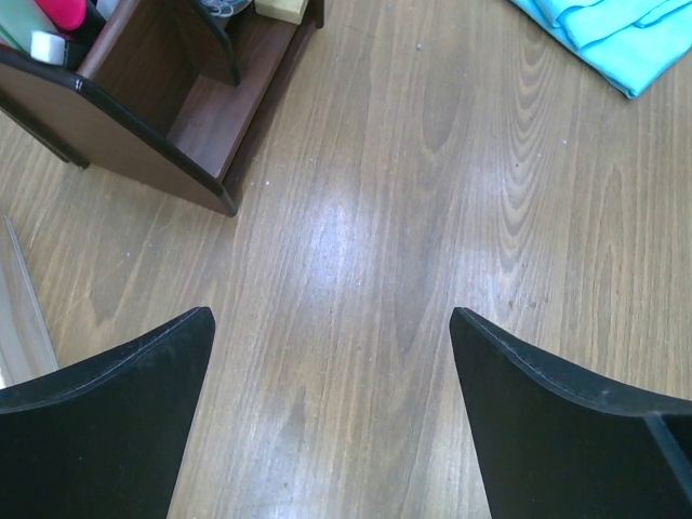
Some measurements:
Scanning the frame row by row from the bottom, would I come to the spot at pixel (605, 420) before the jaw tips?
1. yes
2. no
1
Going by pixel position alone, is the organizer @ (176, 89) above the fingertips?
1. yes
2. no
1
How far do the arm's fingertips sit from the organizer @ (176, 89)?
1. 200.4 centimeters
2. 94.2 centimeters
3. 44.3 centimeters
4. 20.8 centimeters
4
